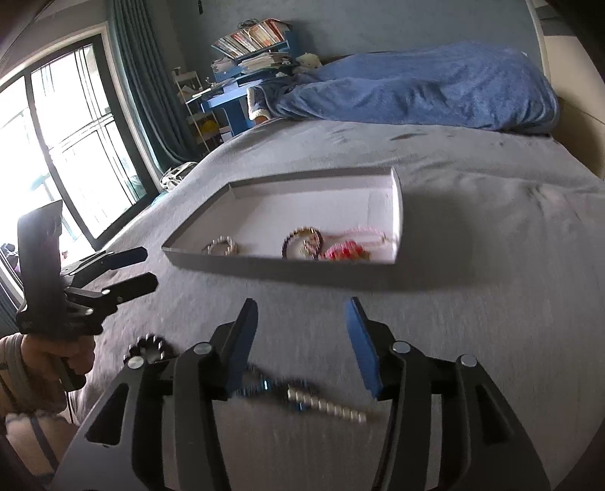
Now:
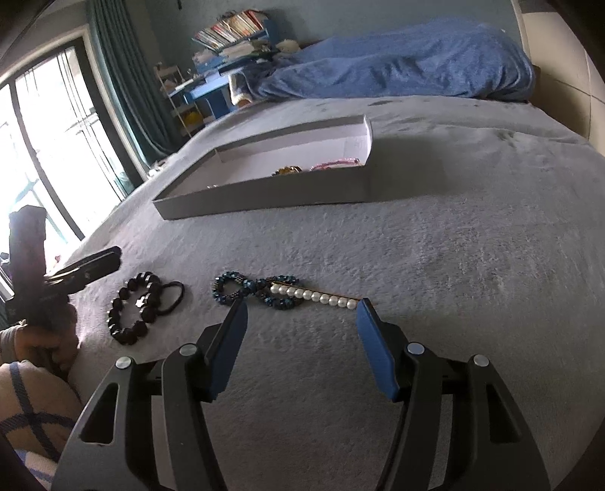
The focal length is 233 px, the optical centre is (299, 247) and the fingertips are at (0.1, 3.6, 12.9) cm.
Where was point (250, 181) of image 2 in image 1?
[267, 258]
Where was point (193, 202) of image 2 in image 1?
[204, 261]
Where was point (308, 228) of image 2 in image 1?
[327, 320]
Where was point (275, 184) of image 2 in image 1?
[295, 266]
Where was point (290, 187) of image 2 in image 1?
[310, 271]
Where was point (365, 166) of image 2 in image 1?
[395, 262]
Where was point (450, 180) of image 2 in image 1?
[480, 266]
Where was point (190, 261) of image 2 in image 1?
[202, 333]
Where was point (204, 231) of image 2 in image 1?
[217, 297]
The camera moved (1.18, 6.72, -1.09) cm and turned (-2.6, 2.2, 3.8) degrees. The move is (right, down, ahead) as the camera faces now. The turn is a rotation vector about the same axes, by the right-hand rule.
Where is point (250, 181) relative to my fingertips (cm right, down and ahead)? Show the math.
Same point in image 1: (267, 258)
Lens distortion: small
Corrected for the turn = (267, 258) rotated by (2.6, -2.2, -3.8) degrees = (258, 250)
Shift in y = 250 - 181 = 69 px
Pixels from centre = 250 - 247 = 3 px
Depth = (focal length * move down - pixels from centre * move ahead) / shift = (233 * 6.72 - 3 * (-1.09)) / 69 = (1565.76 - (-3.27)) / 69 = 1569.03 / 69 = 22.7 cm
Right of the camera ~ -5.1 cm
Down from the camera ~ -6.8 cm
Offset = (right, down, depth) - fingertips = (-5.1, -6.8, 22.7) - (0.1, 3.6, 12.9) = (-5.2, -10.4, 9.8) cm
If I closed now, would that point be between the fingertips? no
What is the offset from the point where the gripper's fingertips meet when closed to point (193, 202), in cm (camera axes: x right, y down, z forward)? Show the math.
Same point in image 1: (204, 261)
Lens distortion: too large to triangulate
Depth by eye ~ 26.0 cm
Right of the camera ~ -13.0 cm
Down from the camera ~ -5.6 cm
Offset = (right, down, depth) - fingertips = (-13.0, -5.6, 26.0) - (0.1, 3.6, 12.9) = (-13.1, -9.2, 13.1) cm
If I closed now, would that point be between the fingertips? no
